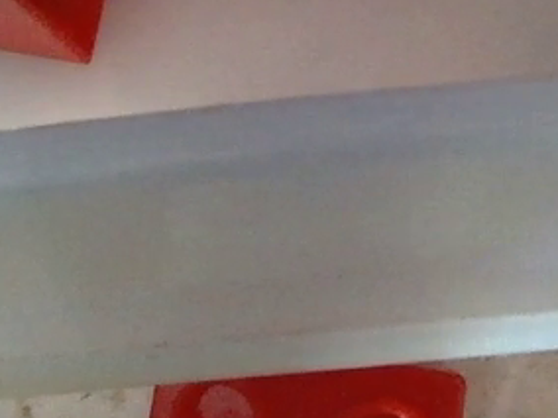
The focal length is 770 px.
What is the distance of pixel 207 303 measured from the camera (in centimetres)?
6.2

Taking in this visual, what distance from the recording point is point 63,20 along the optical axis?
0.090m

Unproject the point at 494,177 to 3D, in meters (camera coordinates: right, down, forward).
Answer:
(0.016, -0.002, 0.055)

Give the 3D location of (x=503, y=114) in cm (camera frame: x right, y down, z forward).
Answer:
(1.6, -0.7, 5.4)

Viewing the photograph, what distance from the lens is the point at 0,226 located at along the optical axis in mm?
58

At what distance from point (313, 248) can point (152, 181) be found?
0.043ft

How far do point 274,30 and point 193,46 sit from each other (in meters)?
0.011

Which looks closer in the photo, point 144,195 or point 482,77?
point 144,195

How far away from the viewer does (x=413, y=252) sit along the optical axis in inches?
2.32

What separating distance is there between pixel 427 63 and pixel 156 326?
5.3cm

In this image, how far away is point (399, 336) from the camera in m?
0.063

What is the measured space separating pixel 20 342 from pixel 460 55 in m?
0.063

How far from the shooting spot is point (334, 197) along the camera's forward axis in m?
0.056

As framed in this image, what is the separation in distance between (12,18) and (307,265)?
4.8 cm

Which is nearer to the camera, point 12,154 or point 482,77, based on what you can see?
point 12,154

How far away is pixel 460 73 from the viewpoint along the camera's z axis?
9.7 centimetres

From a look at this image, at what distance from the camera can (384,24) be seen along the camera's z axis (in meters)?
0.098

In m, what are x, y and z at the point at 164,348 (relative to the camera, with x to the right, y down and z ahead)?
(-0.010, 0.012, 0.065)

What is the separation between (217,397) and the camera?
0.267 ft

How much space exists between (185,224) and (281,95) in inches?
1.75

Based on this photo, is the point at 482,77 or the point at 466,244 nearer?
the point at 466,244
